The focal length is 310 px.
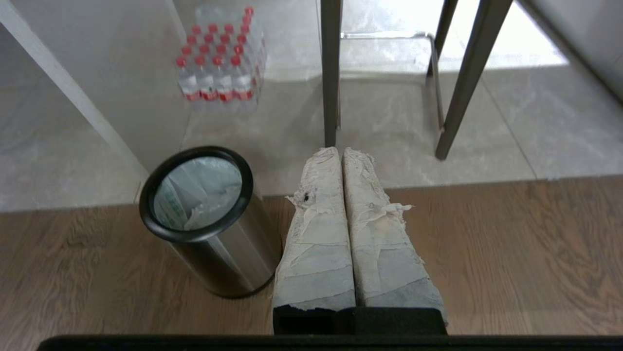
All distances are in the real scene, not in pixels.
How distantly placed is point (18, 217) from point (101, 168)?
0.839 ft

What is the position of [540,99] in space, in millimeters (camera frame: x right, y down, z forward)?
(819, -283, 1115)

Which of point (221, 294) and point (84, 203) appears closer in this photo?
point (221, 294)

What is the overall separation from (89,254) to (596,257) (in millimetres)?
1333

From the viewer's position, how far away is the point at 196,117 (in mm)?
1140

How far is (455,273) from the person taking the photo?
30.54 inches

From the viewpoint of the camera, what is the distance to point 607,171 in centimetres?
93.3

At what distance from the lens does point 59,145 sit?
1110mm

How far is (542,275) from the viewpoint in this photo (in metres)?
0.765

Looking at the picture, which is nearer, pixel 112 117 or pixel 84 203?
pixel 112 117

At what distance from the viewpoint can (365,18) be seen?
149.8cm

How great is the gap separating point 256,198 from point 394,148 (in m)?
0.578

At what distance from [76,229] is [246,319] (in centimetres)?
58.5

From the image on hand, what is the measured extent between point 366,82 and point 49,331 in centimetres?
120.9

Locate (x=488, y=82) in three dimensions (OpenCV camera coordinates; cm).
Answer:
(66.2, -36.0, 117.6)

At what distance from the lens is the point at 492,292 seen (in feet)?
2.451

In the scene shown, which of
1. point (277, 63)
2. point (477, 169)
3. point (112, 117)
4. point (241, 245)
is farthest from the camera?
point (277, 63)

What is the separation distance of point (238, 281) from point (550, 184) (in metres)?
0.910

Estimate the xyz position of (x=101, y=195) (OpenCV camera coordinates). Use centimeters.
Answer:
(-65.9, 5.3, 97.0)

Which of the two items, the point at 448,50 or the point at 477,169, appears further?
the point at 448,50

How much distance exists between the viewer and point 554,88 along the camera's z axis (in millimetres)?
1144

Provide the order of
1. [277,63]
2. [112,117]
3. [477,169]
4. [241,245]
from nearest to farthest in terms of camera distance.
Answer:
[241,245] < [112,117] < [477,169] < [277,63]

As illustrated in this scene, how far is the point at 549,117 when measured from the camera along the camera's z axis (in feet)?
3.482
